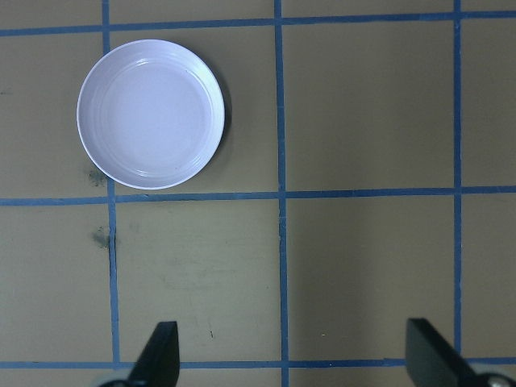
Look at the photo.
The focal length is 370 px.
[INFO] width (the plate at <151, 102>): 19.6 cm
